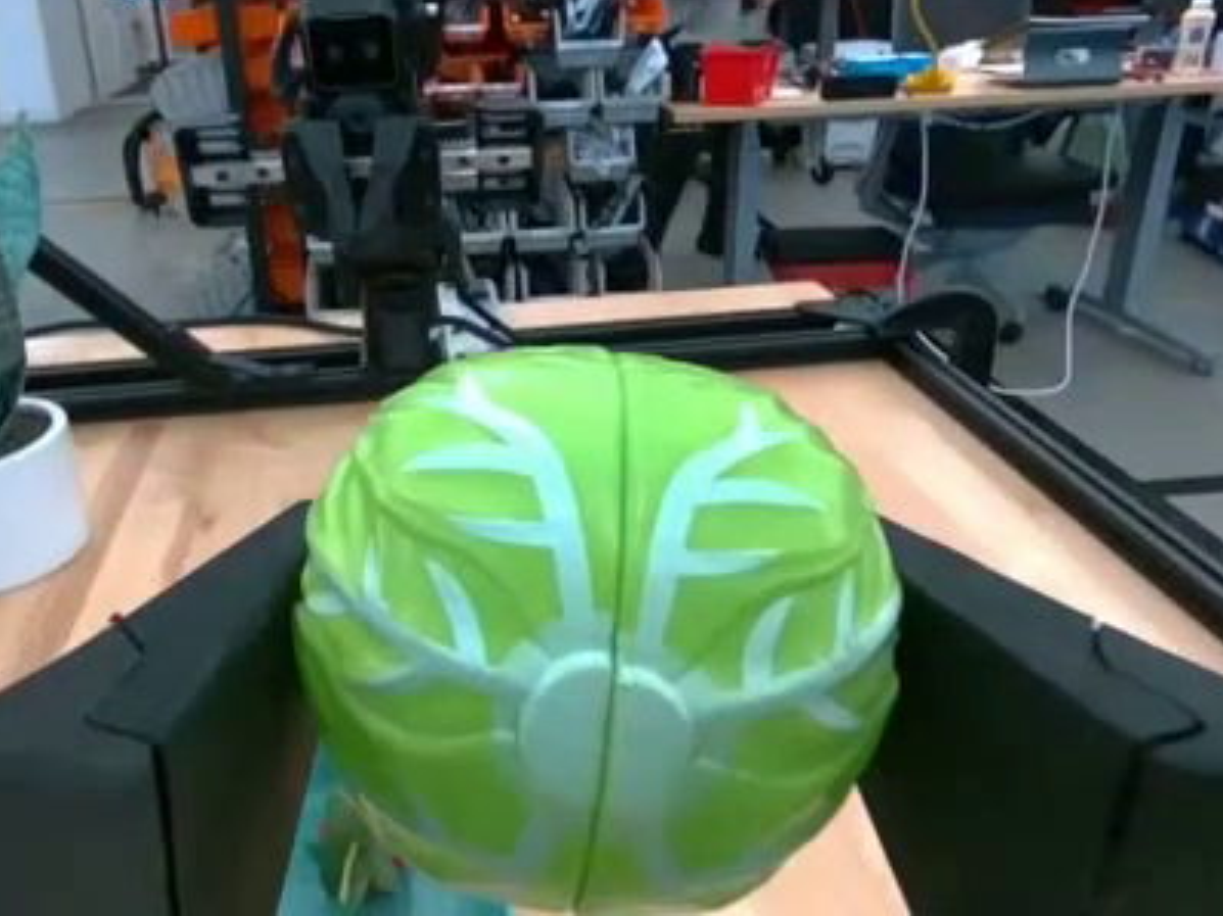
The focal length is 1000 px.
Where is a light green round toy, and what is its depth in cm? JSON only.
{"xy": [599, 611], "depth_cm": 7.5}
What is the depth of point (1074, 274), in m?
3.46
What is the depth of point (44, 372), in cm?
79.0
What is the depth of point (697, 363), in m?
0.78
